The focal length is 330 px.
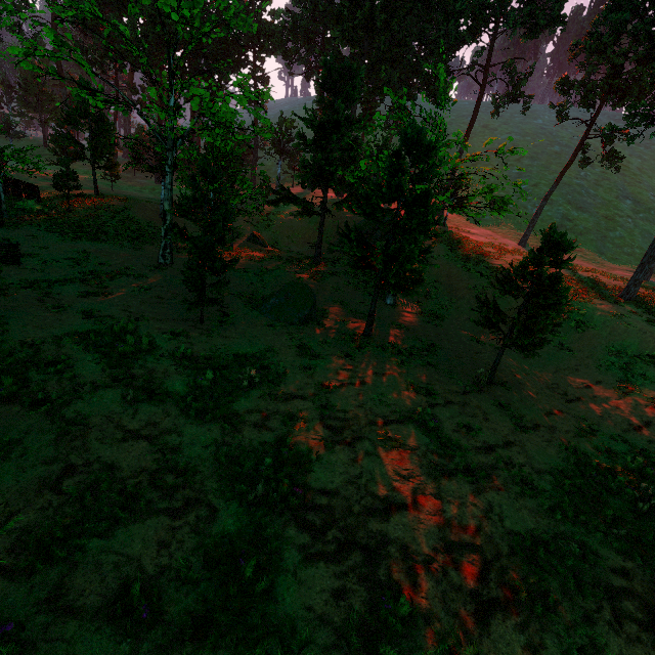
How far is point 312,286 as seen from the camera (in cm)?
2025

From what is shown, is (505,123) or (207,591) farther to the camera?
(505,123)

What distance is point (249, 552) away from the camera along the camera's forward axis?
5.38m

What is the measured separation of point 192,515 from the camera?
239 inches

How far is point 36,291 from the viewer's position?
44.0 feet

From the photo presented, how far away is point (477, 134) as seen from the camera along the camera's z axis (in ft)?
226

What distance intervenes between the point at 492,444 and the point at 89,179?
54097 mm

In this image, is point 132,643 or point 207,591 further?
point 207,591

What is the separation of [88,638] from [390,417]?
7.72 metres

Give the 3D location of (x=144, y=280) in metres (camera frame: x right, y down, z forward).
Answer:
(-9.25, -2.36, 16.58)

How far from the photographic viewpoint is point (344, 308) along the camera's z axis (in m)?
18.5

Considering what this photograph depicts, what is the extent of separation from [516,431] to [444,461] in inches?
140

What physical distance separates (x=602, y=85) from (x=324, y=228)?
25.6 m

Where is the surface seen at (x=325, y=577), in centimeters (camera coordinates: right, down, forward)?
(-3, 418, 546)

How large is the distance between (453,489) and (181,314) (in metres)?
11.9

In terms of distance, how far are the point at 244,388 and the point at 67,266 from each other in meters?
13.2

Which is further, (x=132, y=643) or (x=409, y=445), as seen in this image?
(x=409, y=445)

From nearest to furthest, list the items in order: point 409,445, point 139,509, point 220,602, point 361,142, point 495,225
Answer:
point 220,602 → point 139,509 → point 409,445 → point 361,142 → point 495,225

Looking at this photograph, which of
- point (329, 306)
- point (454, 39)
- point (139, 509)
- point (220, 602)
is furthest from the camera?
point (454, 39)

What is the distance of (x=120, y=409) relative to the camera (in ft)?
26.8

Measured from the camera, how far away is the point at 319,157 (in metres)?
20.9

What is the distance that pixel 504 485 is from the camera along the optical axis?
8.18 meters

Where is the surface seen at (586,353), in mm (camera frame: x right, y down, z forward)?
(13158, 1324, 16609)
